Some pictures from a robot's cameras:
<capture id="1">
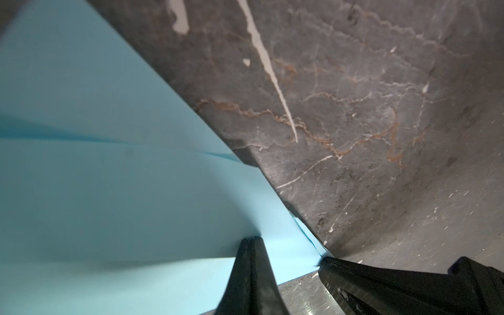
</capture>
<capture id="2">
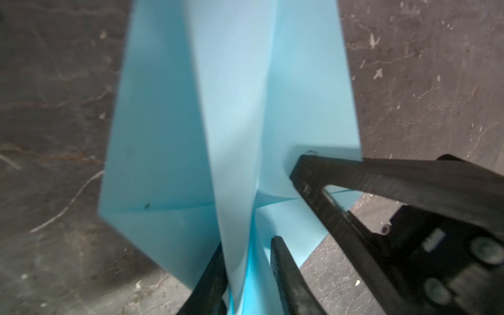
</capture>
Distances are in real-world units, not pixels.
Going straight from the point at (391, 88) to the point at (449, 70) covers 11.4 cm.
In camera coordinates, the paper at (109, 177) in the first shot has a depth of 5.5 cm.
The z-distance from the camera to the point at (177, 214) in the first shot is 7.0 cm.
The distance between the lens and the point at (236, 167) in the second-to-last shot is 7.1 cm.
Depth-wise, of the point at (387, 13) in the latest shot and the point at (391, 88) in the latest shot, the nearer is the point at (387, 13) in the latest shot.
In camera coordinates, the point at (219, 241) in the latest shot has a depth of 8.9 cm.
